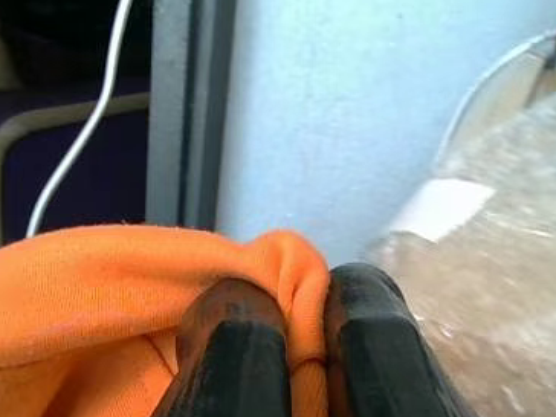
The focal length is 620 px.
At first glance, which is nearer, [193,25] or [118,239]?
[118,239]

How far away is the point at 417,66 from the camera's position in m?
0.678

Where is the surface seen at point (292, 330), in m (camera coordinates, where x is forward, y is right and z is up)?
(0.081, 0.002, -0.016)

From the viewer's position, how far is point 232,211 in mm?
822

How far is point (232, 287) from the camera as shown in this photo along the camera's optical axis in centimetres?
8.4

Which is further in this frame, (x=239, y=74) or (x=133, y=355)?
(x=239, y=74)

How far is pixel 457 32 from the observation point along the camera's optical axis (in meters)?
0.643

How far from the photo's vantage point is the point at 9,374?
0.088 m

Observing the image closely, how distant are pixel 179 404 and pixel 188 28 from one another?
2.248ft

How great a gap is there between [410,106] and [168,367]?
2.070 feet

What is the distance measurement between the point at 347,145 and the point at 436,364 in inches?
26.69

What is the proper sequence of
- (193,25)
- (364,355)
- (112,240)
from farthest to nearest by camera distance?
(193,25) > (112,240) > (364,355)

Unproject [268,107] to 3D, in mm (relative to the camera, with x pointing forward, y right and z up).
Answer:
(756, -13, 120)

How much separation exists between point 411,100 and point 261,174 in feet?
0.695

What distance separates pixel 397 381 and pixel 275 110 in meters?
0.703

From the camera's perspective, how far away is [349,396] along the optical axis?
0.218 feet

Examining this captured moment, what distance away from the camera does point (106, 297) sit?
8.9cm

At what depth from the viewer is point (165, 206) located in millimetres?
809

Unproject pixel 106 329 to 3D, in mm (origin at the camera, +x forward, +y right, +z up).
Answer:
(88, -25, -18)

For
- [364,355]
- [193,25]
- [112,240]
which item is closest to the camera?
[364,355]

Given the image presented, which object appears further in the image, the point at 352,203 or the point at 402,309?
the point at 352,203

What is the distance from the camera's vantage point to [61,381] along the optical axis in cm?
9.5
